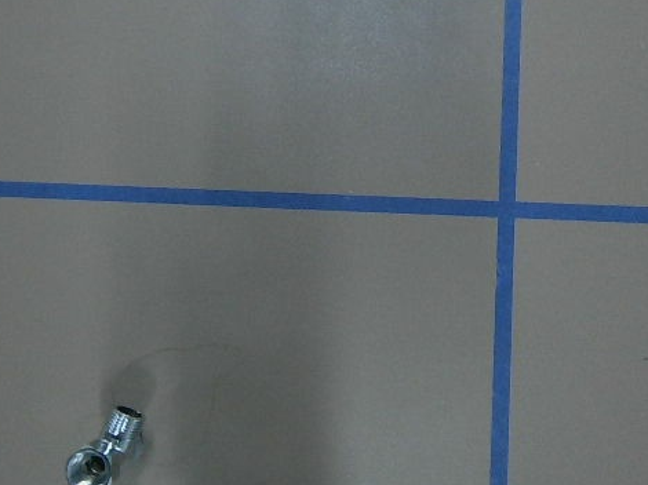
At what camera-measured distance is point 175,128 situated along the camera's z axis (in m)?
0.40

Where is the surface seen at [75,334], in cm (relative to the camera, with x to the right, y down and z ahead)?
(-15.3, 5.6, 39.1)

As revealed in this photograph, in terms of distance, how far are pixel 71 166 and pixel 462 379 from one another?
274mm

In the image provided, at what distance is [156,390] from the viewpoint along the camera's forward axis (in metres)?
0.39

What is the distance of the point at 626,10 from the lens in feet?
1.28

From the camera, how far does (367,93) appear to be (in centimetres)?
39.4

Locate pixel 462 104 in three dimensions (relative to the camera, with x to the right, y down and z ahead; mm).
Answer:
(85, -85, 391)

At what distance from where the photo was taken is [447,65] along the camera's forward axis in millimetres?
393

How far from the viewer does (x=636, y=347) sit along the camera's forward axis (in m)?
0.38

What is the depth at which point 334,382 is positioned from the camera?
385 mm

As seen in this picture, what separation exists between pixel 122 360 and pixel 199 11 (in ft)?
0.73

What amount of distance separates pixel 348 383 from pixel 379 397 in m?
0.02

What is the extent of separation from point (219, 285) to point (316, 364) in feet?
0.25

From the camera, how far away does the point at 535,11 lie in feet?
1.29

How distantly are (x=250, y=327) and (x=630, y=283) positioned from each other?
0.23 meters

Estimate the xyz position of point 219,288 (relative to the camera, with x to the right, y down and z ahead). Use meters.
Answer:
(-0.064, 0.028, 0.390)

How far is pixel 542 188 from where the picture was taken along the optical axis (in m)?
0.39

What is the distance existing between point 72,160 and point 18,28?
9.5 centimetres
